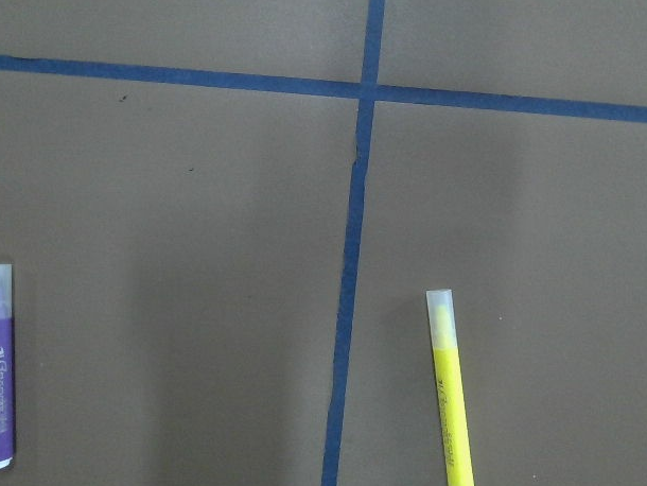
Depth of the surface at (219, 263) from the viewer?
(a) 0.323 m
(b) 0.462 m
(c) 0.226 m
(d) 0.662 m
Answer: (a)
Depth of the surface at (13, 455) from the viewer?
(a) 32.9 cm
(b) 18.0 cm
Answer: (a)
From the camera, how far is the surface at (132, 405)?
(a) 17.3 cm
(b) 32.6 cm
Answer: (b)
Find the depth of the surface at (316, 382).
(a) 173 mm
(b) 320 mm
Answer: (b)
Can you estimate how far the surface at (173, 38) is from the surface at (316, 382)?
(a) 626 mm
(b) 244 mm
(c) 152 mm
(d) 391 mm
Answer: (b)
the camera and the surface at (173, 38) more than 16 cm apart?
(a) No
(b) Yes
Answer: (b)
